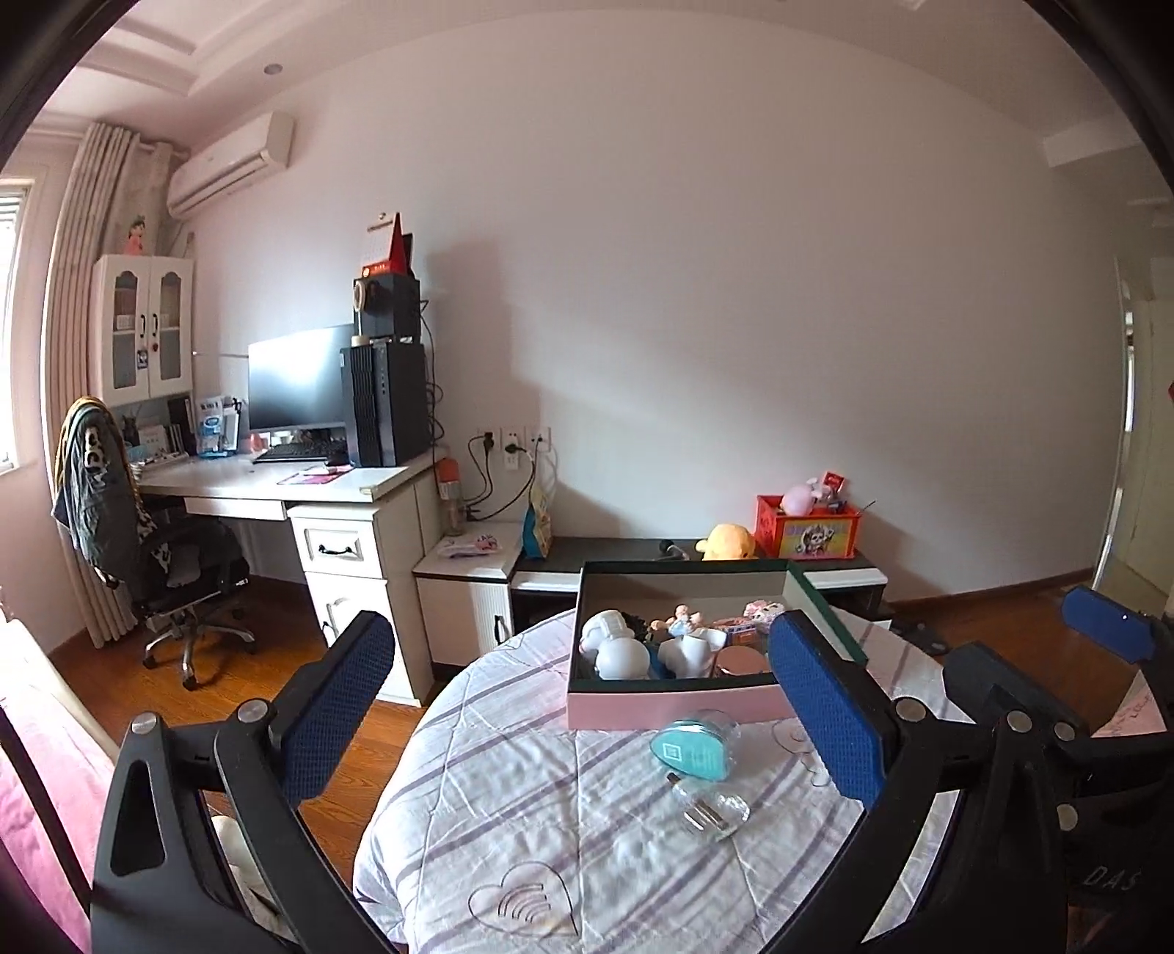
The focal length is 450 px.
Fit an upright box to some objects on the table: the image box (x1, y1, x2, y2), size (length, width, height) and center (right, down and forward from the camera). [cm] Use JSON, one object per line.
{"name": "teal container", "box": [650, 710, 740, 782], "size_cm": [6.4, 6.1, 4.3], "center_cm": [8.5, 20.4, 30.5]}

